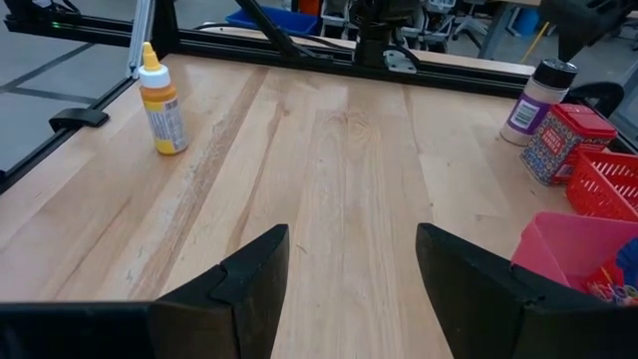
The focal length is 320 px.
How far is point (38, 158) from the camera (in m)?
0.343
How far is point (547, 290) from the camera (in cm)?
6.2
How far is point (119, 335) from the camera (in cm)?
3.6
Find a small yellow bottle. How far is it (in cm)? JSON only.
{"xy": [158, 90], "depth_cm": 31.8}
